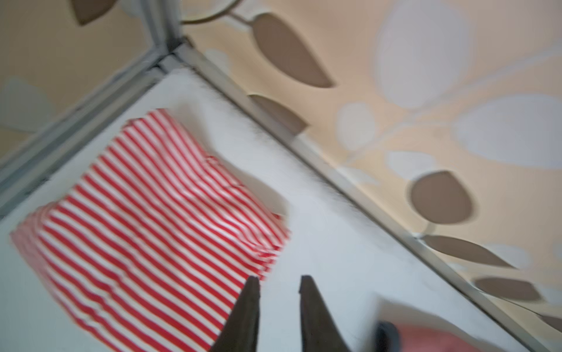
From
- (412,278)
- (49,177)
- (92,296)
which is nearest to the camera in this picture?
(92,296)

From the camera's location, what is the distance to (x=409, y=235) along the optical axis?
1.098 ft

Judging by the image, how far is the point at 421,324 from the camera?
0.293m

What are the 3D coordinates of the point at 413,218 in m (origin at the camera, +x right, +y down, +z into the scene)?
(0.219, 0.065, 0.322)

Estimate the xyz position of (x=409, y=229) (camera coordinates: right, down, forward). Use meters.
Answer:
(0.226, 0.088, 0.343)

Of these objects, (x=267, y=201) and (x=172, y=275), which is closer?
(x=172, y=275)

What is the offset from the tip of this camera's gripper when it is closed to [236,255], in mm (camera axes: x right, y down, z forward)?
(-47, 31, 123)

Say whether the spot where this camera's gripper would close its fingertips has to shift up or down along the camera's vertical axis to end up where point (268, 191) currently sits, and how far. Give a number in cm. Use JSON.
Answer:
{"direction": "up", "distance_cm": 3.0}

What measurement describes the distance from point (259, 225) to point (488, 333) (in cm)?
43.0

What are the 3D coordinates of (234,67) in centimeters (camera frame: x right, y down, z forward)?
(-6.8, -14.9, 29.1)

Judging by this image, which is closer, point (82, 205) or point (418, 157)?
point (82, 205)

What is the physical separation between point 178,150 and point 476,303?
525 mm

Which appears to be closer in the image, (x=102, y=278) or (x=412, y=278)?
(x=102, y=278)

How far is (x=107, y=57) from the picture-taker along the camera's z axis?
0.261 m

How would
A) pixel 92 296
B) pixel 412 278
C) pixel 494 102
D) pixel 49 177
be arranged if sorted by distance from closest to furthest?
pixel 494 102 < pixel 92 296 < pixel 49 177 < pixel 412 278

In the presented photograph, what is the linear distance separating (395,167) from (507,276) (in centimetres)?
25.5

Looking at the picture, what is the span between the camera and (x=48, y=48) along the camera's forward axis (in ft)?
0.669

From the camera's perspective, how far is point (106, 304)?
18.3 cm

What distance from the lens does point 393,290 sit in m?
0.292

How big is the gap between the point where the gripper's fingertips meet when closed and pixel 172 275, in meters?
0.159

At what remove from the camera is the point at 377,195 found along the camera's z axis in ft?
1.064

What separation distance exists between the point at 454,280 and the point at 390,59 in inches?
14.77

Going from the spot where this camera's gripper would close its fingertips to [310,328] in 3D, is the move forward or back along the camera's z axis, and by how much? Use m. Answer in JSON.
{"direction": "back", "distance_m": 0.029}

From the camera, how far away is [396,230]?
12.81 inches

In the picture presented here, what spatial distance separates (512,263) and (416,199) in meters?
0.154

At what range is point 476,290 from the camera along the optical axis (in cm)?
35.5

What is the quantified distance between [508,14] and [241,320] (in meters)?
0.207
